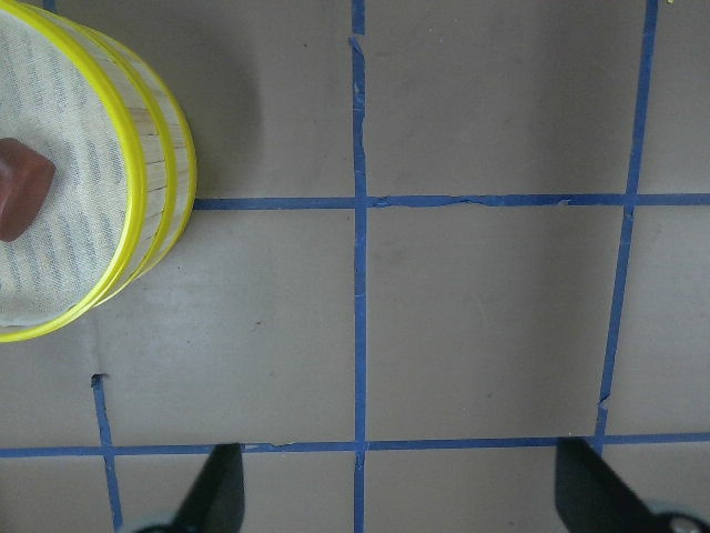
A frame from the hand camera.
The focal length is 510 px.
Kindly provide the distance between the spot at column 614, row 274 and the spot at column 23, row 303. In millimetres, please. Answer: 477 millimetres
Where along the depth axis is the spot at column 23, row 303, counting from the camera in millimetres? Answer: 360 millimetres
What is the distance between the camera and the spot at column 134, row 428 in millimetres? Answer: 486 millimetres
